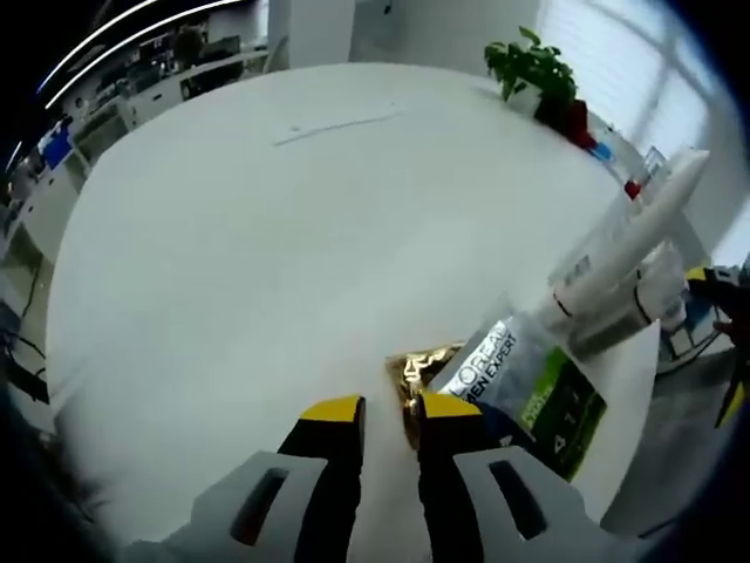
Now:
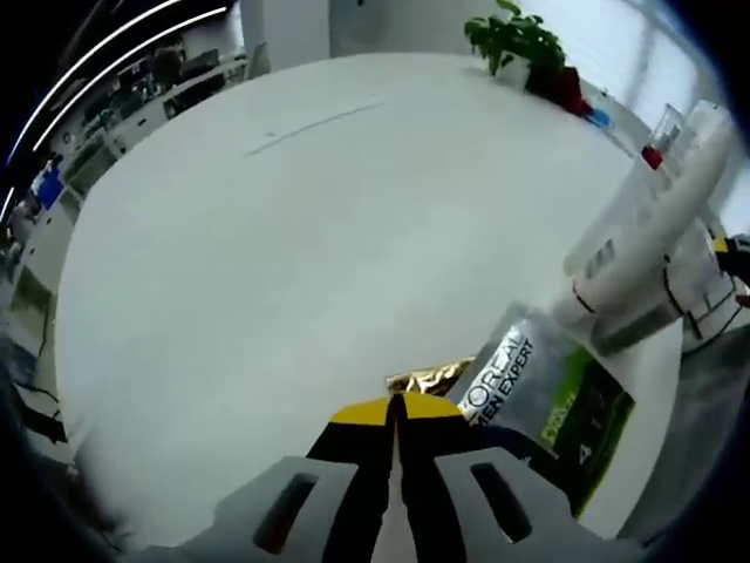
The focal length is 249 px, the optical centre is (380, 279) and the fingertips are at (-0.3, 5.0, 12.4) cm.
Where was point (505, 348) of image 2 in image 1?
[492, 339]
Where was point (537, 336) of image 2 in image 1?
[520, 333]
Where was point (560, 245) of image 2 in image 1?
[547, 260]
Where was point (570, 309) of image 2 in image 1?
[551, 312]
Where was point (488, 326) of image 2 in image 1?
[478, 317]
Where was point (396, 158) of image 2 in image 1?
[409, 169]
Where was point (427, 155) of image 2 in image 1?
[437, 169]
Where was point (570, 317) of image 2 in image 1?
[550, 319]
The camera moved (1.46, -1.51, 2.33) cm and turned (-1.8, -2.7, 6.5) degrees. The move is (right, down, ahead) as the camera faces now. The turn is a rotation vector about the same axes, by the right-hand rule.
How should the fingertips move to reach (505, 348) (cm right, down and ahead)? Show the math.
In image 1: (492, 339)
Lens distortion: too large to triangulate
Estimated depth: about 13.6 cm
Right of the camera: about 7.8 cm
Down from the camera: about 4.3 cm
From the fingertips = (right, down, depth) - fingertips = (7.8, 4.3, 13.6) - (-0.3, 5.0, 12.4) = (8.1, -0.7, 1.2) cm
Would closing now pinch that exact spot? no
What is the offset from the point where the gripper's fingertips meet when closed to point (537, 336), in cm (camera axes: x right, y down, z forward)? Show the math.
In image 1: (520, 333)
Lens distortion: too large to triangulate
Estimated depth: about 13.8 cm
Right of the camera: about 10.4 cm
Down from the camera: about 3.7 cm
From the fingertips = (right, down, depth) - fingertips = (10.4, 3.7, 13.8) - (-0.3, 5.0, 12.4) = (10.7, -1.3, 1.4) cm
Would closing now pinch that exact spot? no
